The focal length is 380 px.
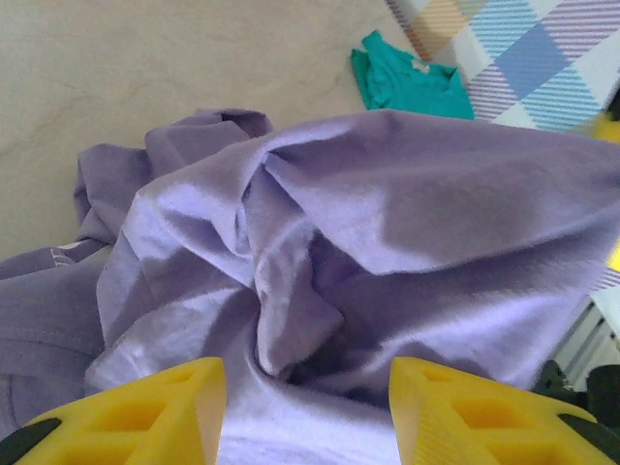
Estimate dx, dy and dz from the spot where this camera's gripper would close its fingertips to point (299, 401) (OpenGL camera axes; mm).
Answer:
(-2, -18, -28)

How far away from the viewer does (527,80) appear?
64.4 cm

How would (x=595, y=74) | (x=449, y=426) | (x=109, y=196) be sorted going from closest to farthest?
(x=449, y=426) → (x=109, y=196) → (x=595, y=74)

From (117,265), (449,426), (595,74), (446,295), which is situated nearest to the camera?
(449,426)

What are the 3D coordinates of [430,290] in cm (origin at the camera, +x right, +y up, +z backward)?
(3.9, -1.7, -11.6)

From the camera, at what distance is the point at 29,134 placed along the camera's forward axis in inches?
12.05

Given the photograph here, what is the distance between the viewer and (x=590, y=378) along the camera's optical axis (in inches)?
15.40

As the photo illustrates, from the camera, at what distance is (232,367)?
0.441ft

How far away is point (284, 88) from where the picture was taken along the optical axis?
481mm

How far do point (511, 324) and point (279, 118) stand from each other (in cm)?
39.7

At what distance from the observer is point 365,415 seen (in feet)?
0.39

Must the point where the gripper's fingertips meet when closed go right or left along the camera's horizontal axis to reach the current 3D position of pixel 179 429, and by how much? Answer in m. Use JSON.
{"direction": "left", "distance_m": 0.022}

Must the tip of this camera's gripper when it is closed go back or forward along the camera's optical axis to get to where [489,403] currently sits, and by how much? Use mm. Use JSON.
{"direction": "back", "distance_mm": 22}

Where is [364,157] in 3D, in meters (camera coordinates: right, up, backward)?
(0.019, 0.024, -0.119)

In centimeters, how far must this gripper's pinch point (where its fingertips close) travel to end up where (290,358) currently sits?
3.5

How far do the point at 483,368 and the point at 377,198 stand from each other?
0.197ft

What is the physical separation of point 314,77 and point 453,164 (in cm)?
46.0

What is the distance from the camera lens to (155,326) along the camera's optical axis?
15.4 cm

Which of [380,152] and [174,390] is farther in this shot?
[380,152]

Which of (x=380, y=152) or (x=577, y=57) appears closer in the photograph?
(x=380, y=152)

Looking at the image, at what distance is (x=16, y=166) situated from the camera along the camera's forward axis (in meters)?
0.29

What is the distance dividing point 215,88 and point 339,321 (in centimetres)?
36.5

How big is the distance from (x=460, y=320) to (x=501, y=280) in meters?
0.02

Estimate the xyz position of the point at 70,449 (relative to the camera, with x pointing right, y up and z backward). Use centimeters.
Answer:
(-3.6, -3.3, -5.7)

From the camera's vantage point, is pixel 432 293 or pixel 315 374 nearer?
pixel 432 293

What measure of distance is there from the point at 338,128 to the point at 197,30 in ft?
1.35

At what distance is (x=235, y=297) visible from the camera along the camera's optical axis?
14.6 centimetres
